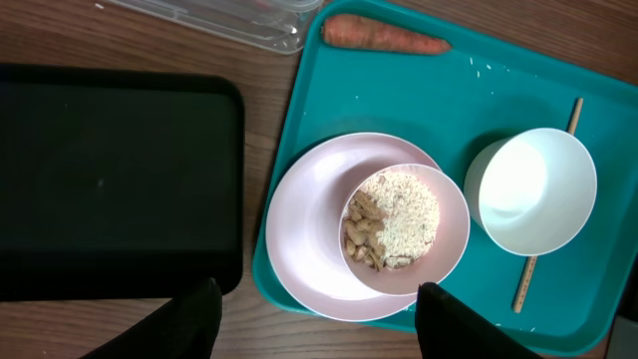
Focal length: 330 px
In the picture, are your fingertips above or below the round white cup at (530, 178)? Below.
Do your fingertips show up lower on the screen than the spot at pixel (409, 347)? Nope.
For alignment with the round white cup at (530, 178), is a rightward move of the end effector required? Yep.
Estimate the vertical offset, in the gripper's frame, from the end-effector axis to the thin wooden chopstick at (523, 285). Down 19.0 cm.
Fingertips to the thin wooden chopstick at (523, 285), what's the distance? Approx. 35.8 cm.
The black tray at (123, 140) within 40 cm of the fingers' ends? Yep.
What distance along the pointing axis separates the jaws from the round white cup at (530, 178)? Approx. 23.3 cm.
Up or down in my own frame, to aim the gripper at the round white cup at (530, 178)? Down.
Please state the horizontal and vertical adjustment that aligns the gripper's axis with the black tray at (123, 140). Left 17.5 cm and down 2.2 cm.
